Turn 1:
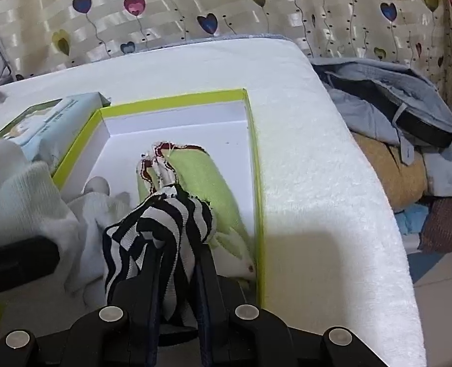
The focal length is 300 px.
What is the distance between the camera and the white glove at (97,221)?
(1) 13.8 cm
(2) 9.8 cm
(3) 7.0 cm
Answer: 1
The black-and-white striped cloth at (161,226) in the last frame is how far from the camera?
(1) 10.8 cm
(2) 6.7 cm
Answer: 1
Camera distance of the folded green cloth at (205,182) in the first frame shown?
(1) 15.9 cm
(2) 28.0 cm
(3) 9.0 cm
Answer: 1
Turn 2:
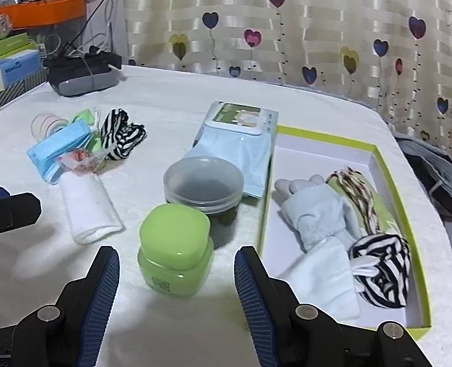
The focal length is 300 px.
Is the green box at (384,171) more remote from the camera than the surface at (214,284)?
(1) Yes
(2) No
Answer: 1
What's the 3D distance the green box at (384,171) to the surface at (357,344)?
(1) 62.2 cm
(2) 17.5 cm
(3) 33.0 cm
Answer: 3
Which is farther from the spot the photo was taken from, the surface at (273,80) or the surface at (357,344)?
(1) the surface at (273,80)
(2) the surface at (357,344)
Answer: 1
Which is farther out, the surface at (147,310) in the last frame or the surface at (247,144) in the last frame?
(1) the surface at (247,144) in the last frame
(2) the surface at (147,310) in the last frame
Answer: 1
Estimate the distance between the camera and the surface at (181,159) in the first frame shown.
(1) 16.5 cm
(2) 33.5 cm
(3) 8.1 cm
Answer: 1
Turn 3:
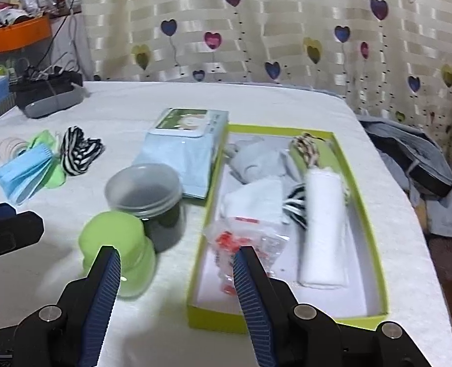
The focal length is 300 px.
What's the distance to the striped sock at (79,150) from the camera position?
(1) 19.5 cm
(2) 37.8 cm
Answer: 2
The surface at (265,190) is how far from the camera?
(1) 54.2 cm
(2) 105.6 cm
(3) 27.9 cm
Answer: 3
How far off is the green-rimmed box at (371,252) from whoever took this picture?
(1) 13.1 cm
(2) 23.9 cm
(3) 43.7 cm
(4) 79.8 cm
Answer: 2
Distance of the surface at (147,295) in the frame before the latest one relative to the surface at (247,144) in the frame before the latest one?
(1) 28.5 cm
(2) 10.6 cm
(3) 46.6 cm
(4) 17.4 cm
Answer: 4
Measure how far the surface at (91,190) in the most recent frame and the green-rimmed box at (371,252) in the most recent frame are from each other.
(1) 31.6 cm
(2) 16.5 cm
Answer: 1
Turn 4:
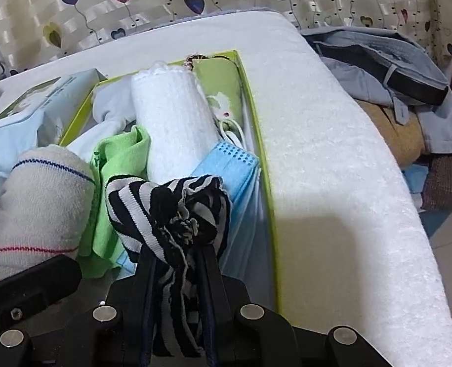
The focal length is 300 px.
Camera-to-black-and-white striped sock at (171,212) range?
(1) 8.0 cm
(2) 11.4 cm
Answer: 2
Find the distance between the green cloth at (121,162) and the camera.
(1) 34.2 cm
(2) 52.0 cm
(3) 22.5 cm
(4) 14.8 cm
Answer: 4
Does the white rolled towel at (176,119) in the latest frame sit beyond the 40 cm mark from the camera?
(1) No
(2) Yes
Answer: 1
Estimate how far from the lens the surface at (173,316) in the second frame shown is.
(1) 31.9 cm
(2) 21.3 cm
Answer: 2
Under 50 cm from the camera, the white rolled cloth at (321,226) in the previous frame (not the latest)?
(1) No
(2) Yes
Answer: 2
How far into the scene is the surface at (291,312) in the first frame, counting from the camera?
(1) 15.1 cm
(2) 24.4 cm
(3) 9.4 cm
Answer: 1
